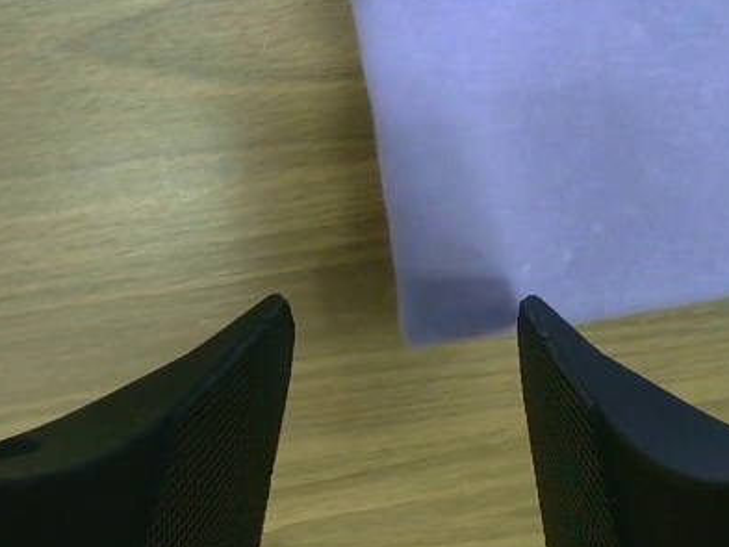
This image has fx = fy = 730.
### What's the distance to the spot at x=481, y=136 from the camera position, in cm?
It's about 14.7 centimeters away.

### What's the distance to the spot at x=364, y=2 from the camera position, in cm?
It's about 13.8 centimeters away.

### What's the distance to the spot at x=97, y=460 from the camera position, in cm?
It's about 7.3 centimeters away.

